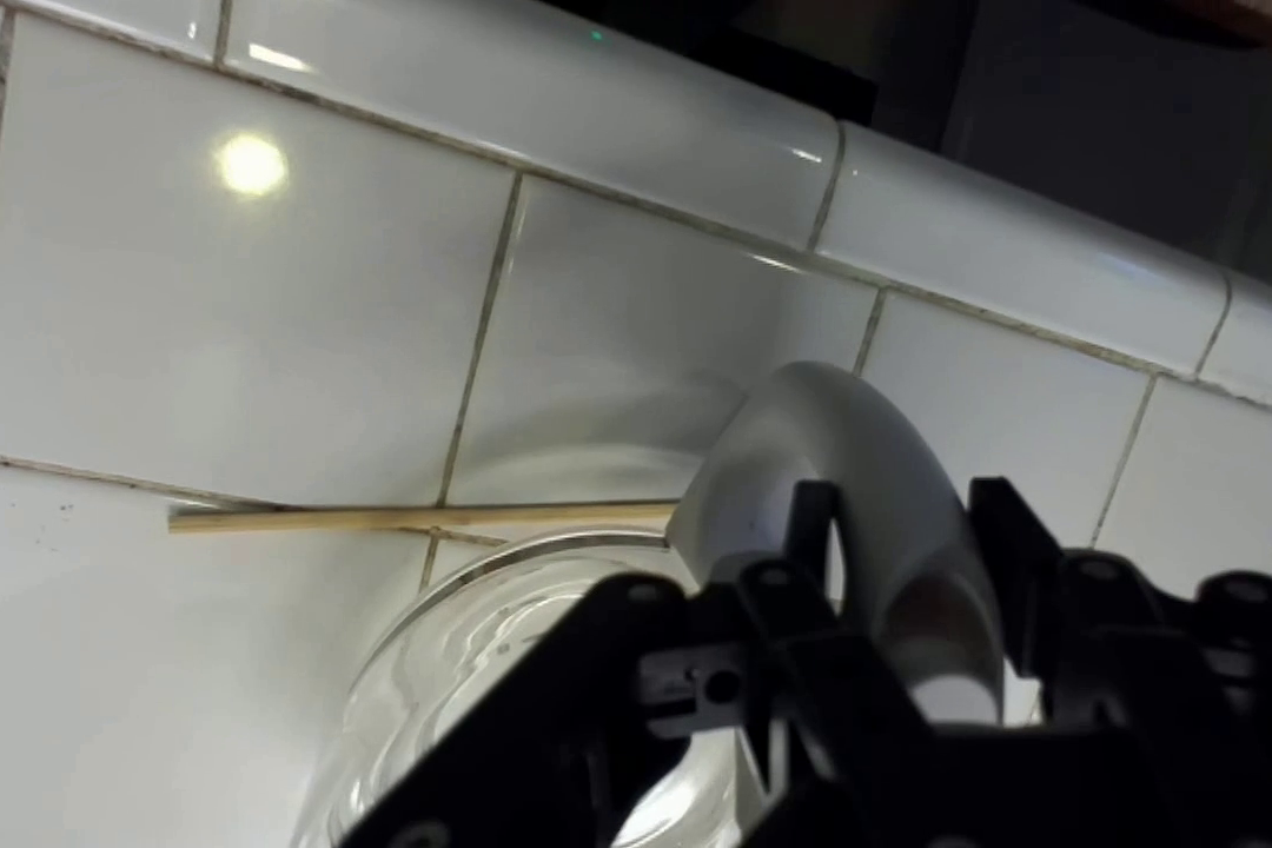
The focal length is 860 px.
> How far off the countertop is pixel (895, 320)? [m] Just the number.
0.000
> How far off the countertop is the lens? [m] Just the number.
0.246
